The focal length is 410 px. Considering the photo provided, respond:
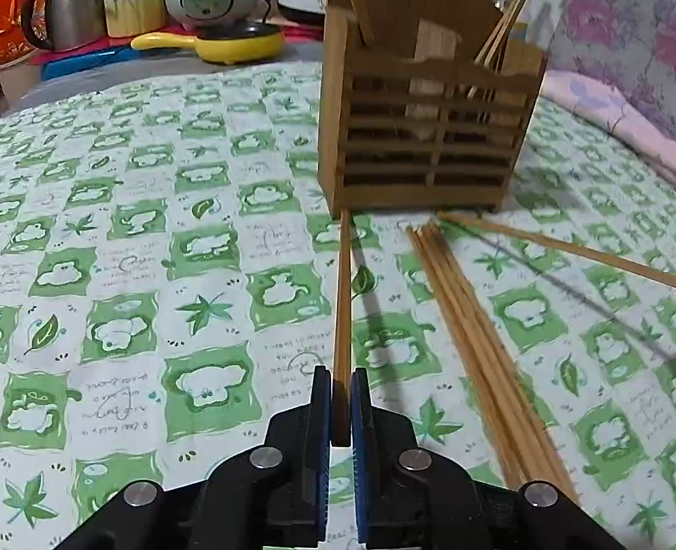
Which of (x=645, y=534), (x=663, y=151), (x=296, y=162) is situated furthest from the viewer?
(x=663, y=151)

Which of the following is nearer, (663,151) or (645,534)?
(645,534)

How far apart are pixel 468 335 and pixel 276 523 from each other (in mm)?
170

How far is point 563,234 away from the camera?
295mm

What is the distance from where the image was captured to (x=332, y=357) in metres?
0.197

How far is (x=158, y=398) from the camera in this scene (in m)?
0.168

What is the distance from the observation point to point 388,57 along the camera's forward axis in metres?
0.211

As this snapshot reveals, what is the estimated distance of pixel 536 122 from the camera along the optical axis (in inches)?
19.08

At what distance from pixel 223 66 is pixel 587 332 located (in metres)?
0.601

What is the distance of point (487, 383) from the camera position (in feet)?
0.624

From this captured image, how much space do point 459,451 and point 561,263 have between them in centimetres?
17.7

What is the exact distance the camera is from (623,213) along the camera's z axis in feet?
1.117

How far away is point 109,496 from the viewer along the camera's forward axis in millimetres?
130

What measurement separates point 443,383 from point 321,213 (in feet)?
0.484

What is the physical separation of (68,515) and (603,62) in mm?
883

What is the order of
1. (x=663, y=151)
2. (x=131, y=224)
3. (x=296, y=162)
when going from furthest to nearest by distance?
(x=663, y=151) > (x=296, y=162) > (x=131, y=224)

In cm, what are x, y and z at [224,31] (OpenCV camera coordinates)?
(-19.8, -42.3, 59.2)

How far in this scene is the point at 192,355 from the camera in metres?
0.188

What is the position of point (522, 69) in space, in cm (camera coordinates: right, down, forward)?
(13.3, -14.9, 24.4)

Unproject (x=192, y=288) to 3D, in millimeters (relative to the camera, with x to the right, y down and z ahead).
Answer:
(-82, 8, 219)

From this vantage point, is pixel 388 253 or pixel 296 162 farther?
pixel 296 162

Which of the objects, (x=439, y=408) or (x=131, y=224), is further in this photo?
(x=131, y=224)

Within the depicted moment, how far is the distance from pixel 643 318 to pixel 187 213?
33.9 cm
